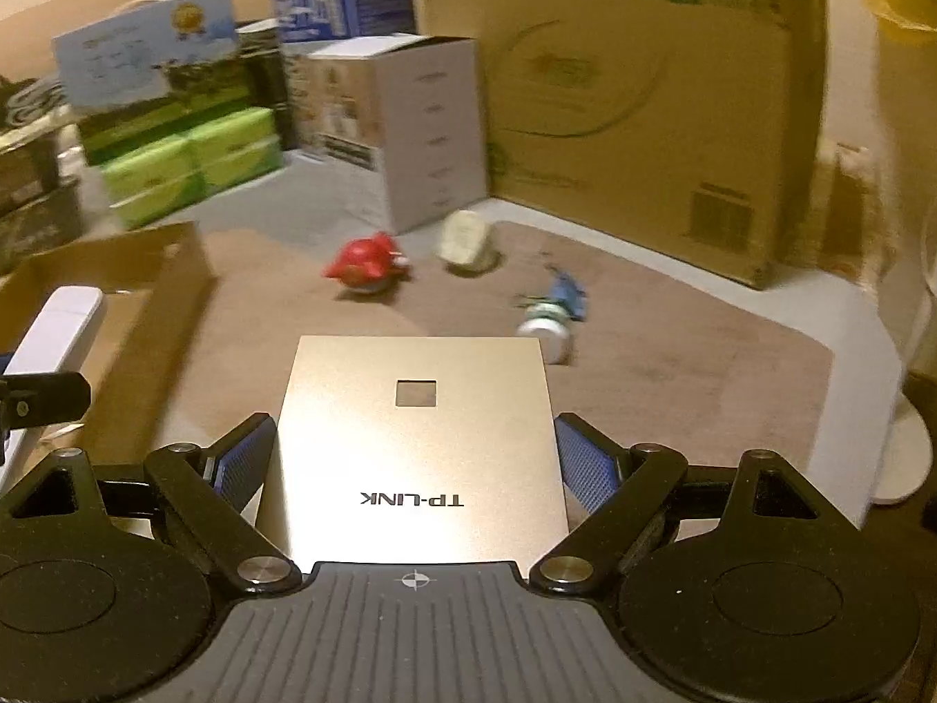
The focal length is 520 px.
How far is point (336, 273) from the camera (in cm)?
41.3
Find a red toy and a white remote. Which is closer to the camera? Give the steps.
Red toy: at (367, 266), depth: about 40.5 cm
White remote: at (61, 335), depth: about 17.6 cm
Depths: 17.6 < 40.5
Answer: white remote
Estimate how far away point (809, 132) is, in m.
0.368
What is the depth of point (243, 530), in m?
0.066
